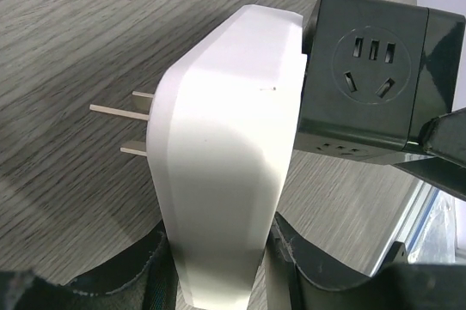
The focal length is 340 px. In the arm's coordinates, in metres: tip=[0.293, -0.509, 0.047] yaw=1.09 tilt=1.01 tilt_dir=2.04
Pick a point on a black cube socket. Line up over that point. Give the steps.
Black cube socket: at (369, 70)
Going straight down, the gripper lands at: (183, 206)
Gap right in the picture ≈ 0.028 m
Gap up in the picture ≈ 0.060 m
Picture right, in the arm's axes = (cos(yaw), sin(yaw)) = (cos(1.09), sin(1.09)) = (0.462, 0.887)
Picture up, in the arm's axes = (-sin(yaw), cos(yaw)) = (-0.887, 0.462)
Move = gap right × picture right + gap up × picture up = 0.028 × (0.462, 0.887) + 0.060 × (-0.887, 0.462) = (-0.040, 0.053) m
New position = tip + move = (0.293, -0.509) + (-0.040, 0.053) = (0.253, -0.456) m
Distance to move = √((-0.040)² + 0.053²) = 0.066 m
Lined up already (within 0.02 m)? 0.066 ≥ 0.02, so no
